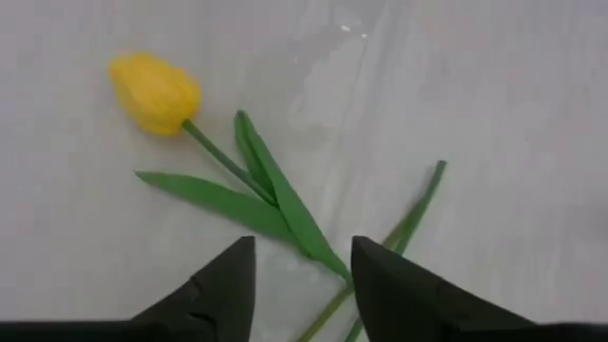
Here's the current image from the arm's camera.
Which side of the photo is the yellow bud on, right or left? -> Left.
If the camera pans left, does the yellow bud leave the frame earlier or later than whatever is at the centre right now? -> Later.
